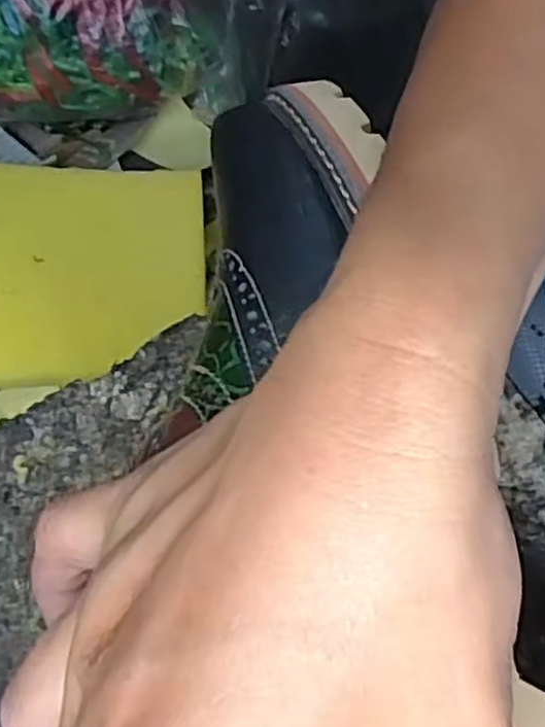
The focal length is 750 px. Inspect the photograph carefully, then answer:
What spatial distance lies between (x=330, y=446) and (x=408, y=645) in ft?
0.116

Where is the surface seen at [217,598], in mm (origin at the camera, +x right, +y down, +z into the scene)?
(-9, 41, 137)

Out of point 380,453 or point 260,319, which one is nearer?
point 380,453

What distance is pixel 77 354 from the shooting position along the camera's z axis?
2.393 feet

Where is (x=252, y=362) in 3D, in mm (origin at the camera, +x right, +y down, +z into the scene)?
(-5, 0, 213)

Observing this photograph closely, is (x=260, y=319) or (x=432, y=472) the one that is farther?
(x=260, y=319)

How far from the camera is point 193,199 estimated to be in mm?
797

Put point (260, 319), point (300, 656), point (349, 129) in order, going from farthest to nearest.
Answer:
point (349, 129), point (260, 319), point (300, 656)

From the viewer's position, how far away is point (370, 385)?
0.138 metres

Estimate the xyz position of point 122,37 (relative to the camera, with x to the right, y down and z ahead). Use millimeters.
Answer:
(-146, -318, 726)

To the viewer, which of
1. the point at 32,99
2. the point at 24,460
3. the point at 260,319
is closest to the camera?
the point at 260,319

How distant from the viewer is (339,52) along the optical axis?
2.498 ft

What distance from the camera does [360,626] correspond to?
0.418ft

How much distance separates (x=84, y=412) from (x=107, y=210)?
17.36 inches

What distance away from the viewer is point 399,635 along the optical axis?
0.128m

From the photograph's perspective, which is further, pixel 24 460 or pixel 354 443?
pixel 24 460

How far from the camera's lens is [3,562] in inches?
13.42

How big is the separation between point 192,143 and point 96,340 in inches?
10.71

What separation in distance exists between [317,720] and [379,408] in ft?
0.170

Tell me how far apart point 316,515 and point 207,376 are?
0.094m

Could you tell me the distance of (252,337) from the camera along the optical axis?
0.708ft

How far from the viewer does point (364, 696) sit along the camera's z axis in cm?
12.8

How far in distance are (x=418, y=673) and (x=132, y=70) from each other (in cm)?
73.1
